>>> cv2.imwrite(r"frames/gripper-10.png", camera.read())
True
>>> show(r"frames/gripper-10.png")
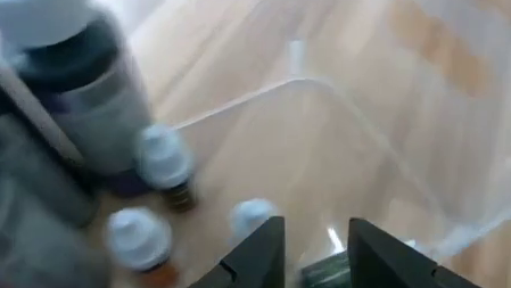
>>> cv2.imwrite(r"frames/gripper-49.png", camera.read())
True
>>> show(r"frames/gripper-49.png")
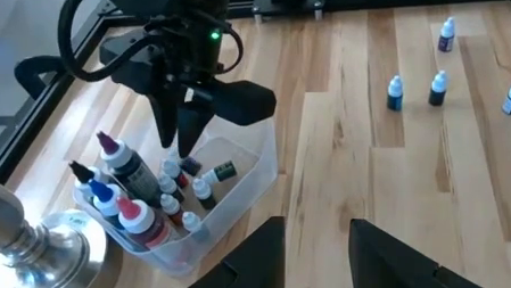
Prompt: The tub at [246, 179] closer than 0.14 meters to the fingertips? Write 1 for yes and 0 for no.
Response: 0

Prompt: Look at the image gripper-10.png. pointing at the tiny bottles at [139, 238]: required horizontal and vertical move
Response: Left 0.060 meters and down 0.007 meters.

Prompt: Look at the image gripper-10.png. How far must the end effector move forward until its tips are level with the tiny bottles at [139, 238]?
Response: Around 0.011 meters.

